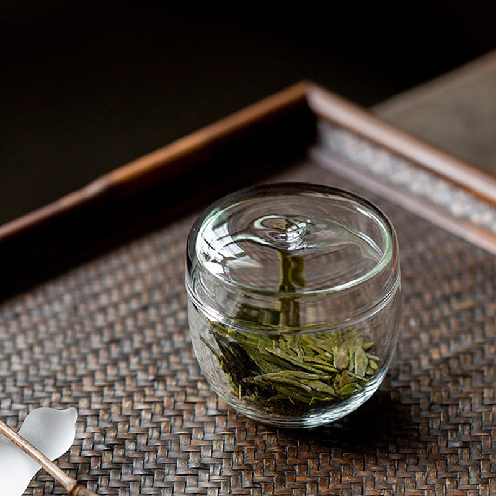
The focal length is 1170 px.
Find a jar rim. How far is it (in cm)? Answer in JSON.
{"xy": [299, 190], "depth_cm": 42.6}
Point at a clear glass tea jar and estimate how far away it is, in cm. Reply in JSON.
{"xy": [294, 302], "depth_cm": 38.4}
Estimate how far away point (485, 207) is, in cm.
51.5
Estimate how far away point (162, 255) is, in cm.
52.2
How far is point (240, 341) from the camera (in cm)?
39.7
